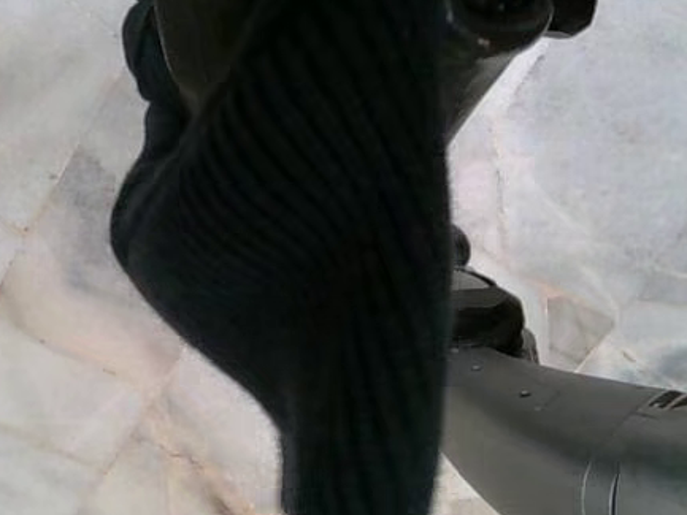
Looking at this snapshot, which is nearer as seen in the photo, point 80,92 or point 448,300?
point 448,300

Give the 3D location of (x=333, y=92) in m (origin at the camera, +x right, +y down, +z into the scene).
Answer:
(-0.001, -0.021, 0.080)

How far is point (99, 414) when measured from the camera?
2.648 ft

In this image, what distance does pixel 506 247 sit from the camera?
80.2cm

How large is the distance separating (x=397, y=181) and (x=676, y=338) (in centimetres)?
91.4

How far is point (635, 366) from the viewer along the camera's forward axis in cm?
88.0

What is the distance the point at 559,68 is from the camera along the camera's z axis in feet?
2.484

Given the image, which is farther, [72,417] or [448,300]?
[72,417]

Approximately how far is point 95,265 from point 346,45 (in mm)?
745

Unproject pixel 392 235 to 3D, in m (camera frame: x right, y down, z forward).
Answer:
(0.006, -0.003, 0.078)

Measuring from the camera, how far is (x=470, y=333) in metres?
0.385

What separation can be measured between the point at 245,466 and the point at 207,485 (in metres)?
0.061

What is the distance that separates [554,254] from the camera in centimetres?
81.8

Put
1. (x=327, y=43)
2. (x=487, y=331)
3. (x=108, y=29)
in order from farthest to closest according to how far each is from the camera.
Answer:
(x=108, y=29) → (x=487, y=331) → (x=327, y=43)

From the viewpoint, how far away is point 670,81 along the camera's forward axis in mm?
782

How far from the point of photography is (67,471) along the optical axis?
0.825m

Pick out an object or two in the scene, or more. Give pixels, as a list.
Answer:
- black ribbed garment (313, 274)

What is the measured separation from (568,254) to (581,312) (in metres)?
0.084
